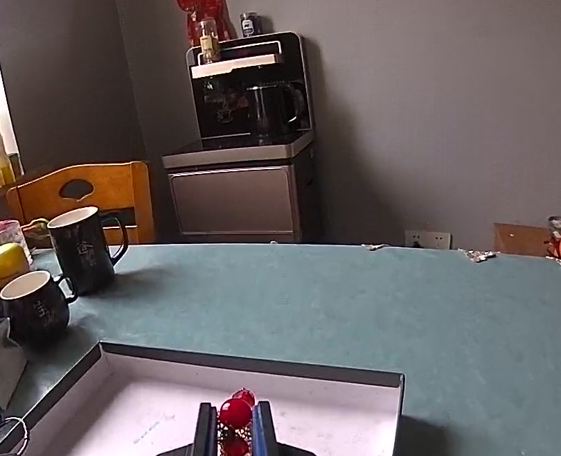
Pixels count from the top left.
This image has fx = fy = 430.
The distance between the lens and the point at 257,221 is 126 cm.
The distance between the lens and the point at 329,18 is 133 cm.
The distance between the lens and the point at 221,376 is 36 cm.
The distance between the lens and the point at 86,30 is 133 cm.
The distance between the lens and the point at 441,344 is 40 cm.
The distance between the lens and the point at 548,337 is 39 cm.
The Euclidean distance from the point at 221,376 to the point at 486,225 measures 133 cm.
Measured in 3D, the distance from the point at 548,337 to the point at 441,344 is 13 cm.
